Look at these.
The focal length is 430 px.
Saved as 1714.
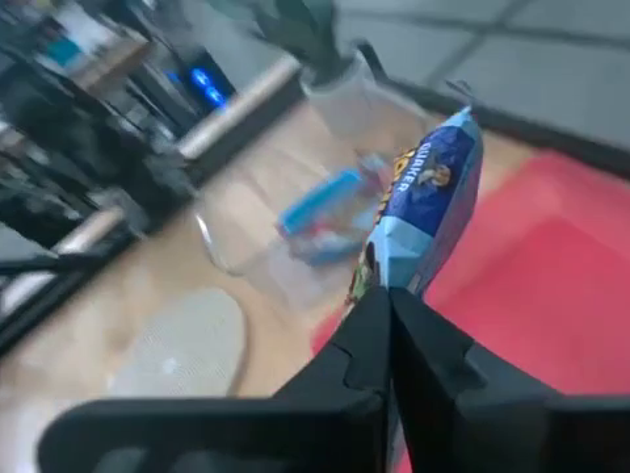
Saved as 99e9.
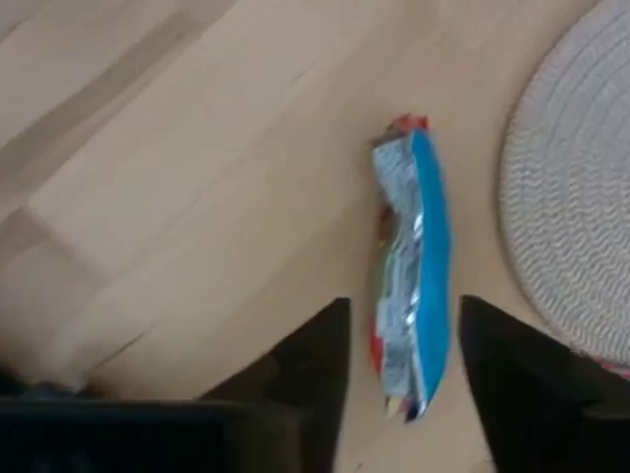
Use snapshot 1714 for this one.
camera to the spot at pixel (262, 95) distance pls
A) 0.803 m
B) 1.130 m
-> A) 0.803 m
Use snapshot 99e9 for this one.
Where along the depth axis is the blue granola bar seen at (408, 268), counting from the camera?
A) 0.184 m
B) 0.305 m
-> A) 0.184 m
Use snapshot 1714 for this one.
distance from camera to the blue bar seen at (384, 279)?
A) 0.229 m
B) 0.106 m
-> B) 0.106 m
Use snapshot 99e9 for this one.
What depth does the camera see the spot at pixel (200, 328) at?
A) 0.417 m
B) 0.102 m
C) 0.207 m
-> C) 0.207 m
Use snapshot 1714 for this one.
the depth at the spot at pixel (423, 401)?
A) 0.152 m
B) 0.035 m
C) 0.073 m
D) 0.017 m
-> C) 0.073 m
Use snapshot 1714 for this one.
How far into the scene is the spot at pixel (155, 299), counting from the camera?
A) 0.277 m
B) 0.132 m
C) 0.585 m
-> C) 0.585 m
